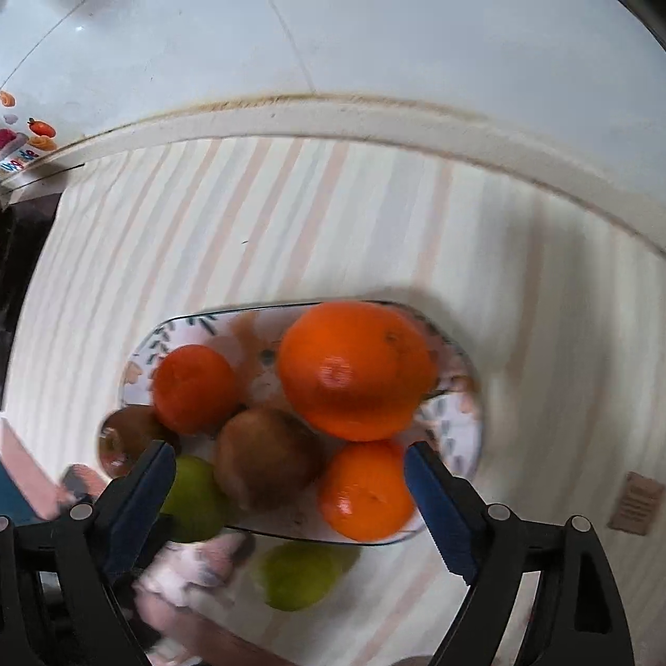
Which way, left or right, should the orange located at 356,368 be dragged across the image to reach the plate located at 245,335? left
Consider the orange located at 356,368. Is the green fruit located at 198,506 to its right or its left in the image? left
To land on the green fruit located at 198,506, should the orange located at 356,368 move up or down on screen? down
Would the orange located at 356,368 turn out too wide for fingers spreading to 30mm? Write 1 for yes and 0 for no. 1
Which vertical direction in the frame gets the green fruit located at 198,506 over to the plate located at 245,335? up
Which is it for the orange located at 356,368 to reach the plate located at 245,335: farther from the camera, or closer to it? farther
